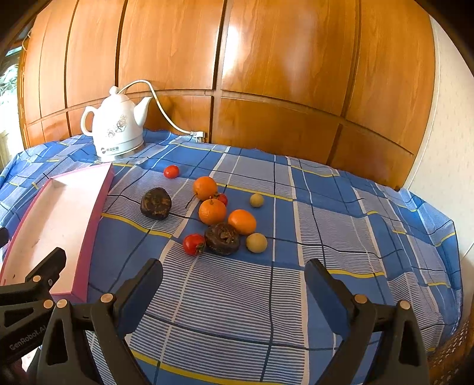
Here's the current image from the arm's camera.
Moving the white kettle at pixel [117, 122] and the pale round fruit at pixel [255, 242] only sideways so that one eclipses the other as seen from the camera, which does the eclipsing, the pale round fruit at pixel [255, 242] or the white kettle at pixel [117, 122]?
the pale round fruit

Scanning the image column by column from left to right, which do you reach first, the white kettle at pixel [117, 122] or the pale round fruit at pixel [255, 242]?
the white kettle

To slide the white kettle at pixel [117, 122] horizontally in the image until it touches the pale round fruit at pixel [255, 242], which way does the white kettle at pixel [117, 122] move, left or right?
right

If a background remover erased everything farther away than the nearer of the red tomato at pixel [195, 242] and the white kettle at pixel [117, 122], would the red tomato at pixel [195, 242] be erased?
no

Which image direction, left or right, takes a centred tool away from the dark wrinkled fruit at pixel [155, 206]?
right

